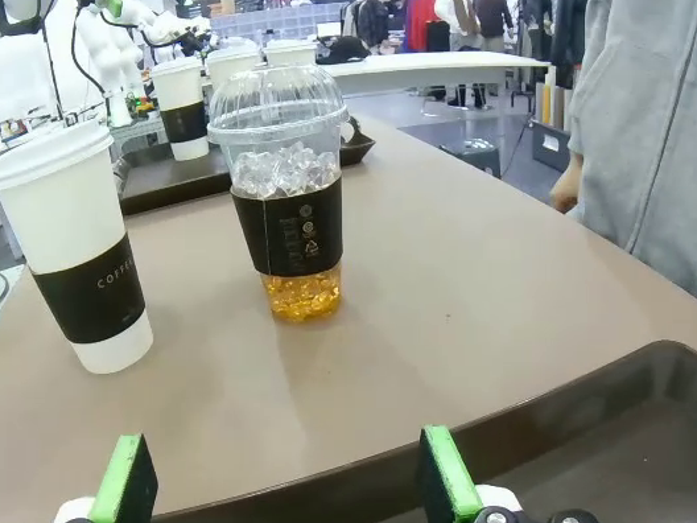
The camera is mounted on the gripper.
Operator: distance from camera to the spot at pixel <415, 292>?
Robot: 36.8 cm
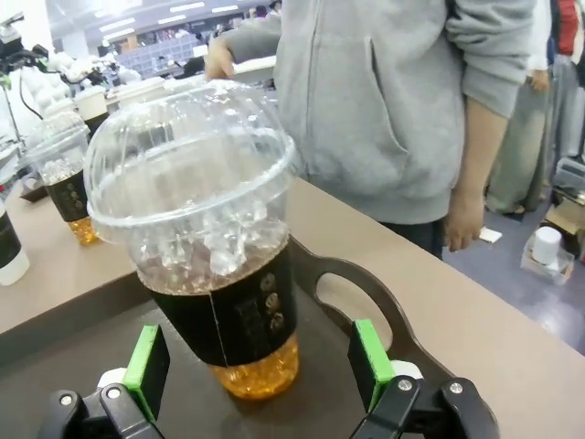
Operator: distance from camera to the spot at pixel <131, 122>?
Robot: 10.6 cm
